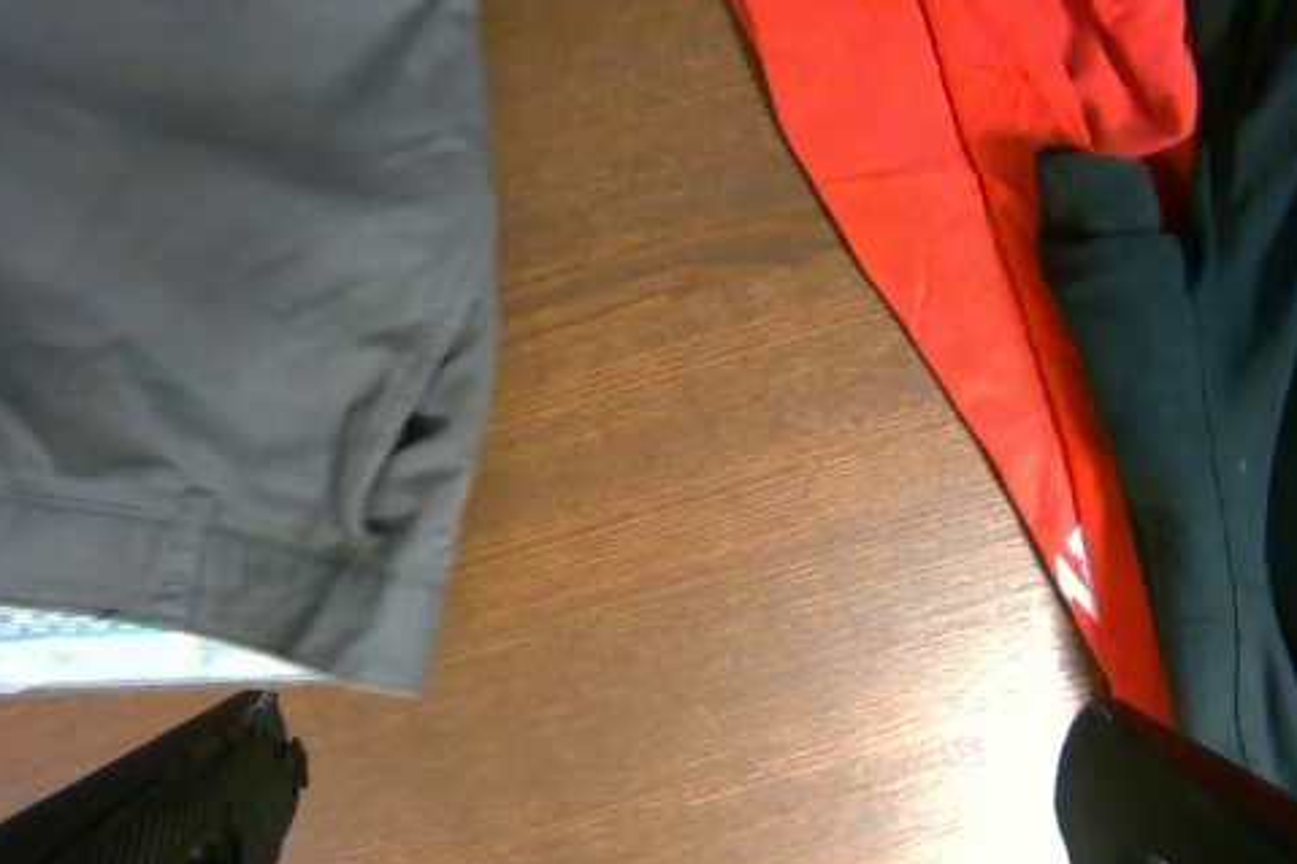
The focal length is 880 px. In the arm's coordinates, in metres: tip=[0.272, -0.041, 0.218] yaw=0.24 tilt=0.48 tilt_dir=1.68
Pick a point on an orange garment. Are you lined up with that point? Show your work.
Orange garment: at (968, 52)
Going straight down, the gripper lands at: (637, 542)
Gap right in the picture ~ 0.116 m
Gap up in the picture ~ 0.174 m
Picture right, in the arm's axes = (cos(yaw), sin(yaw)) = (cos(0.24), sin(0.24)) = (0.971, 0.238)
Picture up, in the arm's axes = (-sin(yaw), cos(yaw)) = (-0.238, 0.971)
Move = gap right * picture right + gap up * picture up = 0.116 * (0.971, 0.238) + 0.174 * (-0.238, 0.971) = (0.071, 0.197) m
New position = tip + move = (0.272, -0.041) + (0.071, 0.197) = (0.343, 0.156) m
Distance to move = sqrt(0.071**2 + 0.197**2) = 0.209 m
Lined up (within 0.02 m)? 0.209 >= 0.02, so no
